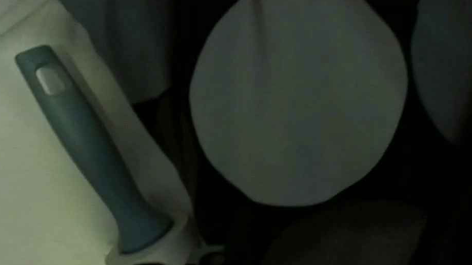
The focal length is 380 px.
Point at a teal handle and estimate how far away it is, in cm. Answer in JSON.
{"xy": [143, 224], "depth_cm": 25.6}
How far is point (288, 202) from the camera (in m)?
0.211
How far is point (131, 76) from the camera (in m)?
0.208
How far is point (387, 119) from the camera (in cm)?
19.5
